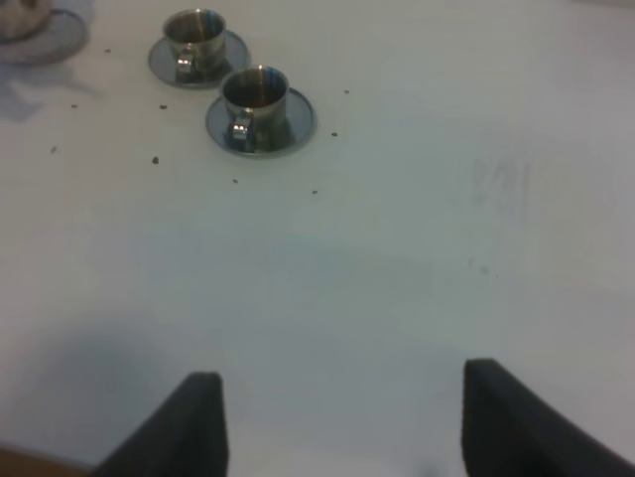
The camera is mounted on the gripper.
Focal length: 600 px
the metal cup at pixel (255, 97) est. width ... 5.2 cm.
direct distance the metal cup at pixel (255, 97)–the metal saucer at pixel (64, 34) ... 23.5 cm.
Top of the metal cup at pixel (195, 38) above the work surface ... 4.6 cm.
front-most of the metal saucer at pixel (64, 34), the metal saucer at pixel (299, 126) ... The metal saucer at pixel (299, 126).
